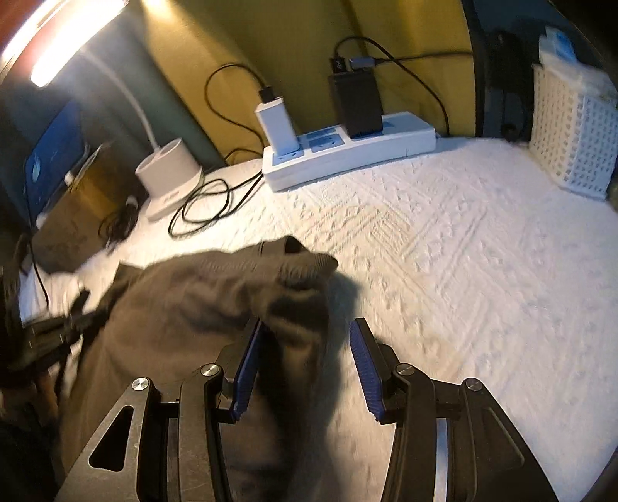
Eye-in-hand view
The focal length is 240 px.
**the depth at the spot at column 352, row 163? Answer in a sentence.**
Its depth is about 22.3 centimeters.

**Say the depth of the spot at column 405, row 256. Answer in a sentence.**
The camera is 15.3 centimeters from the spot at column 405, row 256.

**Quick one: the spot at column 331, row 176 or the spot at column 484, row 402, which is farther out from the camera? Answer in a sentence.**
The more distant is the spot at column 331, row 176.

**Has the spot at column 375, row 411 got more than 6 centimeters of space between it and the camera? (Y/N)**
Y.

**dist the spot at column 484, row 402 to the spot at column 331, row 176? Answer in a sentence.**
I get 22.9 centimeters.

